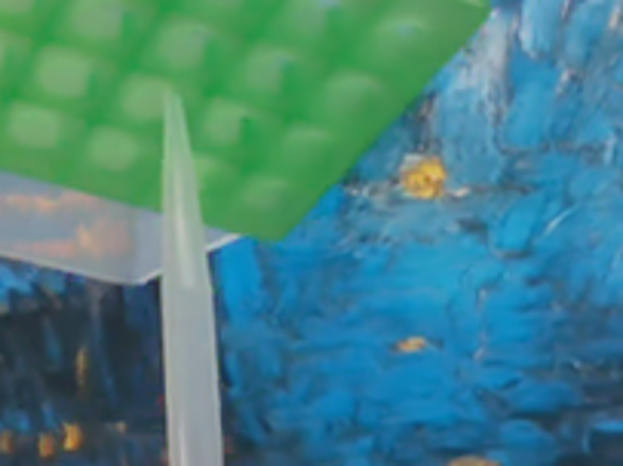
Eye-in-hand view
Work out how far the spot at <452, 390> is from the camera's viewpoint. Measure in centimetres. Digits only. 65.2
For this image, determine the depth of the spot at <606, 363>. Measure in centimetres. Digits only. 63.5
Estimate depth: the spot at <621, 228>. Measure in centimetres. Digits only. 54.3
